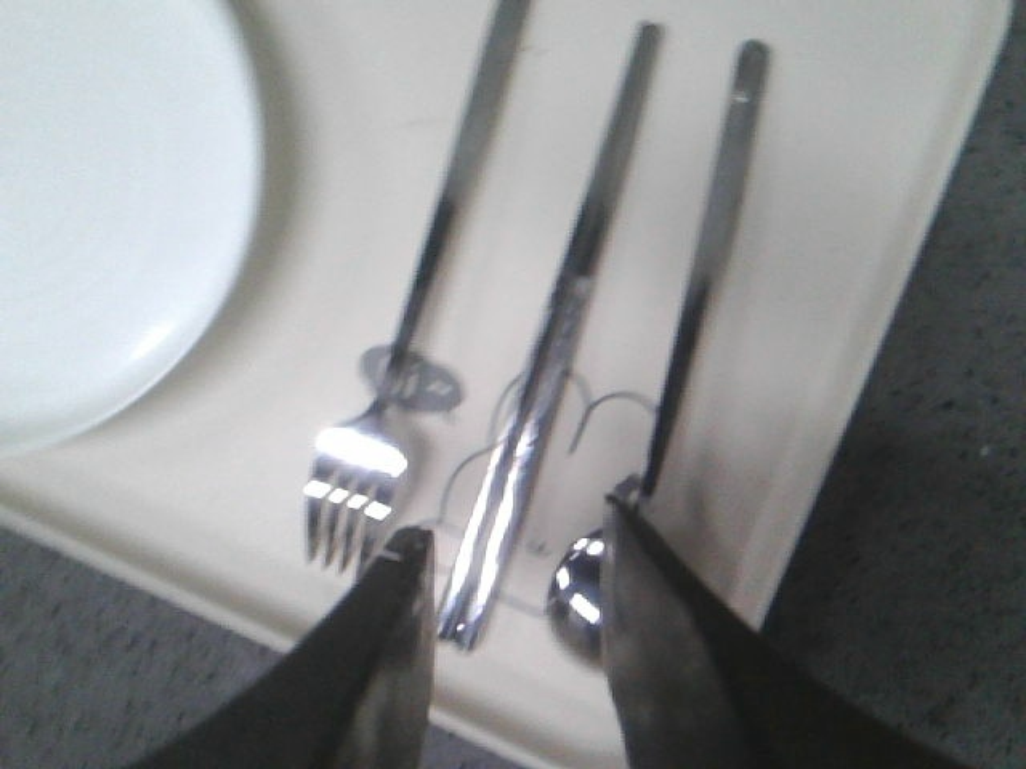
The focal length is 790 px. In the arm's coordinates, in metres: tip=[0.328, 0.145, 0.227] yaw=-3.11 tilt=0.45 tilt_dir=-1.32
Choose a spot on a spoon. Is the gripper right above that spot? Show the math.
Spoon: at (696, 321)
Spot straight below the gripper: (564, 506)
Offset right in the picture: about 0.039 m
Offset up in the picture: about 0.052 m
Picture right, in the arm's axes = (cos(yaw), sin(yaw)) = (cos(-3.11), sin(-3.11)) = (-1.000, -0.032)
Picture up, in the arm's axes = (-sin(yaw), cos(yaw)) = (0.032, -1.000)
Move = offset right * picture right + offset up * picture up = 0.039 * (-1.000, -0.032) + 0.052 * (0.032, -1.000) = (-0.037, -0.053) m
Goal = tip + move = (0.328, 0.145) + (-0.037, -0.053) = (0.291, 0.092) m
Distance to move = sqrt((-0.037)^2 + (-0.053)^2) = 0.065 m
Lined up (within 0.02 m)? 0.065 >= 0.02, so no
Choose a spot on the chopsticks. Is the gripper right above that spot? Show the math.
Chopsticks: at (552, 338)
Spot straight below the gripper: (564, 506)
Offset right in the picture: about -0.002 m
Offset up in the picture: about 0.048 m
Picture right, in the arm's axes = (cos(yaw), sin(yaw)) = (cos(-3.11), sin(-3.11)) = (-1.000, -0.032)
Picture up, in the arm's axes = (-sin(yaw), cos(yaw)) = (0.032, -1.000)
Move = offset right * picture right + offset up * picture up = -0.002 * (-1.000, -0.032) + 0.048 * (0.032, -1.000) = (0.004, -0.048) m
Goal = tip + move = (0.328, 0.145) + (0.004, -0.048) = (0.332, 0.097) m
Distance to move = sqrt(0.004^2 + (-0.048)^2) = 0.048 m
Lined up (within 0.02 m)? 0.048 >= 0.02, so no
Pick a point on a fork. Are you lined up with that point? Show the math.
Fork: at (359, 483)
Spot straight below the gripper: (564, 506)
Offset right in the picture: about -0.060 m
Offset up in the picture: about 0.008 m
Picture right, in the arm's axes = (cos(yaw), sin(yaw)) = (cos(-3.11), sin(-3.11)) = (-1.000, -0.032)
Picture up, in the arm's axes = (-sin(yaw), cos(yaw)) = (0.032, -1.000)
Move = offset right * picture right + offset up * picture up = -0.060 * (-1.000, -0.032) + 0.008 * (0.032, -1.000) = (0.060, -0.006) m
Goal = tip + move = (0.328, 0.145) + (0.060, -0.006) = (0.388, 0.139) m
Distance to move = sqrt(0.060^2 + (-0.006)^2) = 0.060 m
Lined up (within 0.02 m)? 0.060 >= 0.02, so no
